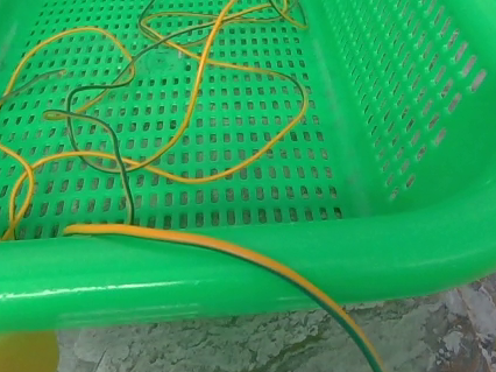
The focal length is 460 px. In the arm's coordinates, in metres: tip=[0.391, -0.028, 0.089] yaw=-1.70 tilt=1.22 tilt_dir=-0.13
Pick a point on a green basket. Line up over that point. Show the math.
Green basket: pixel (443, 151)
Going straight down, the gripper lands at: (278, 329)
Gap right in the image ≈ 0.057 m
Gap up in the image ≈ 0.069 m
Image right, in the arm's axes = (cos(yaw), sin(yaw)) = (cos(-1.70), sin(-1.70)) = (-0.129, -0.992)
Image up, in the arm's axes = (-sin(yaw), cos(yaw)) = (0.992, -0.129)
Move = gap right × image right + gap up × image up = 0.057 × (-0.129, -0.992) + 0.069 × (0.992, -0.129) = (0.061, -0.065) m
Target = tip + move = (0.391, -0.028) + (0.061, -0.065) = (0.452, -0.093) m
Length of the move = √(0.061² + (-0.065)²) = 0.089 m
Lined up before the move (within 0.02 m)? 0.089 ≥ 0.02, so no
